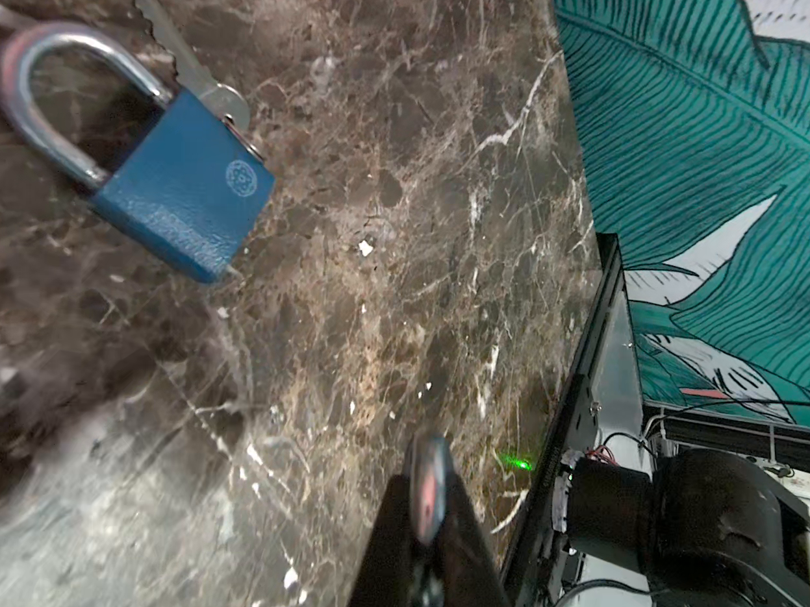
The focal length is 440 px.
<question>To slide the silver key located at (220, 97) toward the centre of the photo, which side of it should I push, left or right?</question>
<answer>left</answer>
<question>If you scatter-plot the objects' pixel coordinates on matplotlib's default y-up axes without inverting them, which of the silver key located at (220, 97) or the blue padlock is plotted lower?</question>
<answer>the silver key</answer>
<question>Turn the image a quarter turn anticlockwise: which of the silver key located at (220, 97) or the blue padlock is then nearer the right-hand edge?</question>
<answer>the blue padlock</answer>
